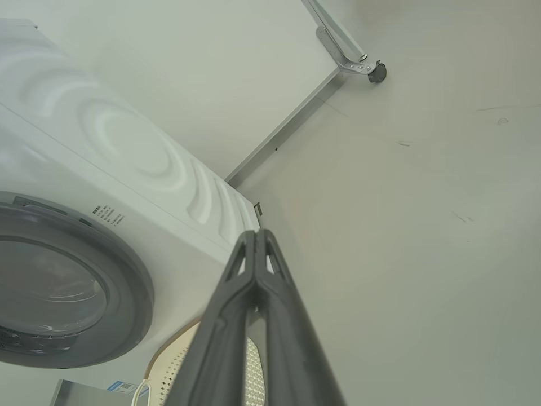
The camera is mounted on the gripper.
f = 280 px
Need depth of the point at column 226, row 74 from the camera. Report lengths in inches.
About 39.7 in.

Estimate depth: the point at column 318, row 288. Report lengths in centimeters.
About 64.9 cm.

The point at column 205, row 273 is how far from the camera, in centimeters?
About 59.3 cm.

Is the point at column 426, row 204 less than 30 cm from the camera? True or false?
False.

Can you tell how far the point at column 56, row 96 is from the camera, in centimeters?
About 49.6 cm.

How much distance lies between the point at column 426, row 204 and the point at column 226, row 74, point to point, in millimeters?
About 792 mm.

